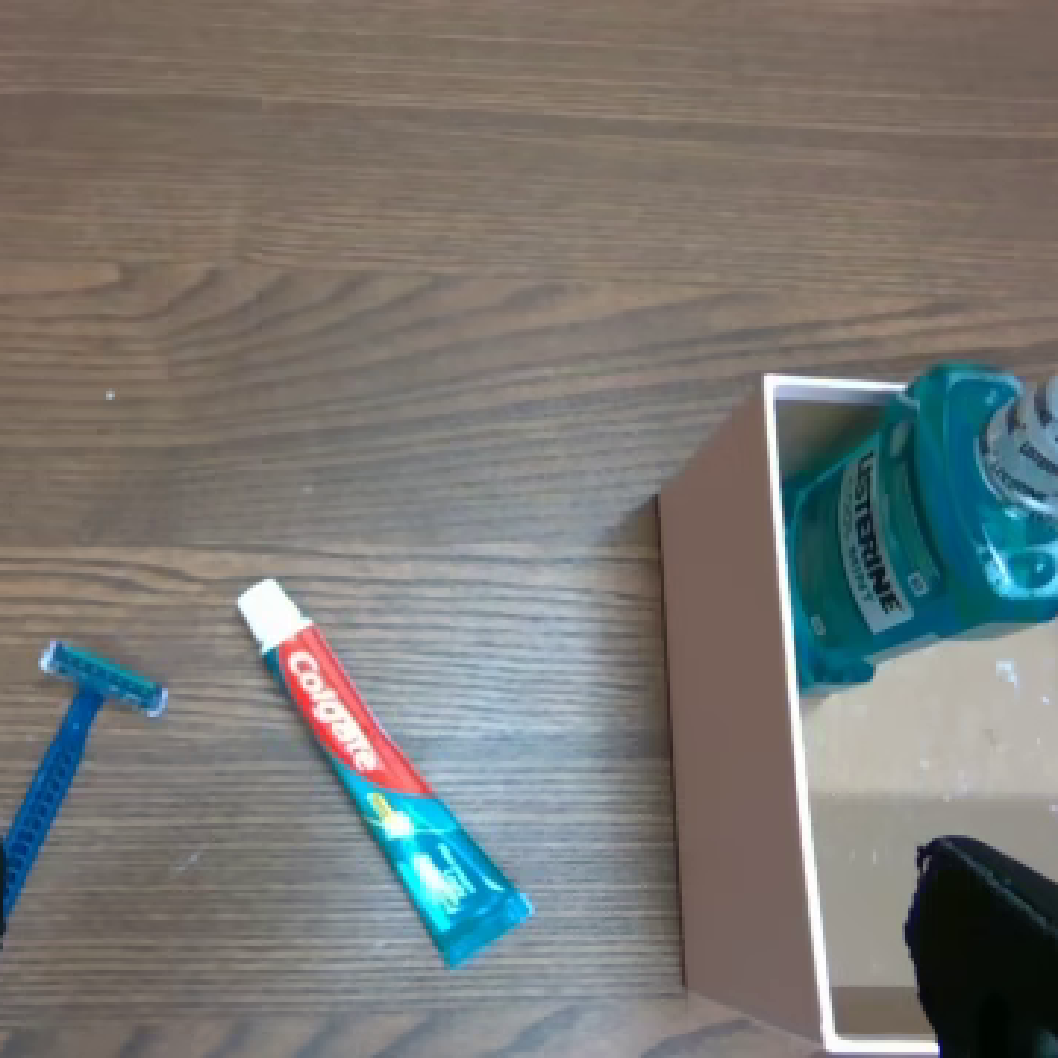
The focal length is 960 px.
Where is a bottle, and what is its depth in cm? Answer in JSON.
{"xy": [930, 518], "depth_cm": 25.4}
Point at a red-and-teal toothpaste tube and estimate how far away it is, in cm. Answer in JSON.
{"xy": [471, 906], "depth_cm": 31.6}
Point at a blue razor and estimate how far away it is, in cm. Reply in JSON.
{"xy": [107, 680], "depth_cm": 32.0}
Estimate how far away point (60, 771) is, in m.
0.320
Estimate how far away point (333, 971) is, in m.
0.314
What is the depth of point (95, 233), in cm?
39.1
